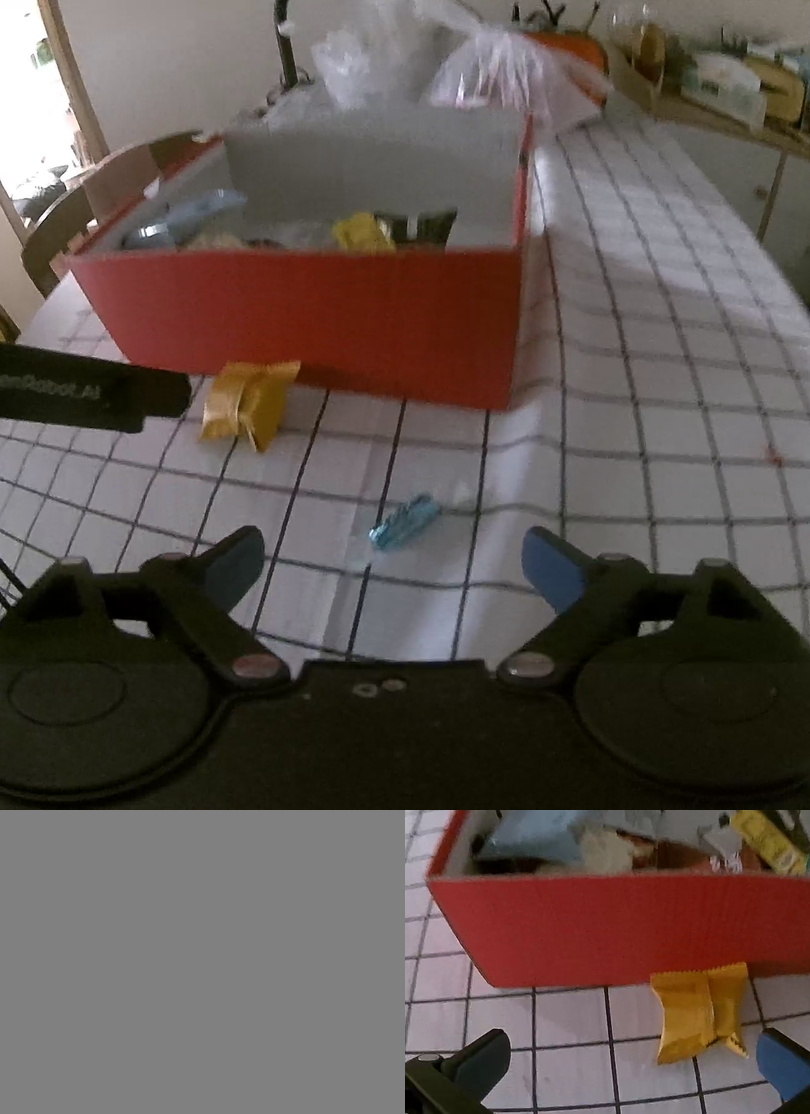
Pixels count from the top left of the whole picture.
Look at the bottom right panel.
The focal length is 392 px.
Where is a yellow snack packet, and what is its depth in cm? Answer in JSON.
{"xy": [702, 1013], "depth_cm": 20.9}
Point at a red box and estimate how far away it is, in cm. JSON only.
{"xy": [679, 926], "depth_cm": 18.6}
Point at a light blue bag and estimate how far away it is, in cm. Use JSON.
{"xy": [548, 821], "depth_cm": 20.0}
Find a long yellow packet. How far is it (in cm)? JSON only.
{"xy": [773, 839], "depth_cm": 23.6}
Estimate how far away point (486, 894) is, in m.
0.16
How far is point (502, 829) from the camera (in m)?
0.20
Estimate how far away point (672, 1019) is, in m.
0.21
